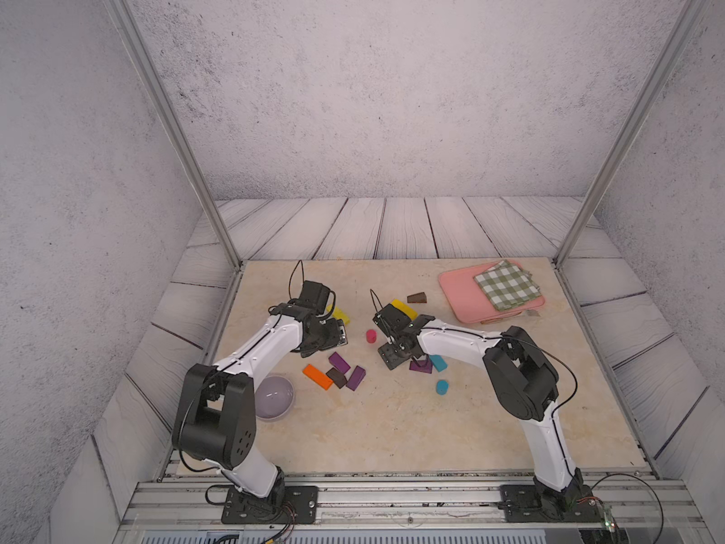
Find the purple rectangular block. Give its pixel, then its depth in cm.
(357, 376), 93.6 cm
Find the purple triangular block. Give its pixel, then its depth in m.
(337, 361), 0.973 m
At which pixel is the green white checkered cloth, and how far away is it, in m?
(508, 286), 1.139 m
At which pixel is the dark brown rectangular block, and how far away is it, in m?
(338, 379), 0.932 m
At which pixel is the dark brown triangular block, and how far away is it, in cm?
(420, 298), 112.3 cm
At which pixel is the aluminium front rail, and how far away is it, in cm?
(641, 506), 75.5 cm
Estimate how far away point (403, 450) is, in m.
0.828
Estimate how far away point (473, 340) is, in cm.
60.7
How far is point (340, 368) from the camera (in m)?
0.965
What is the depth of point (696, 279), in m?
0.735
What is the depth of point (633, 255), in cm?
92.0
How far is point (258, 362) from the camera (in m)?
0.517
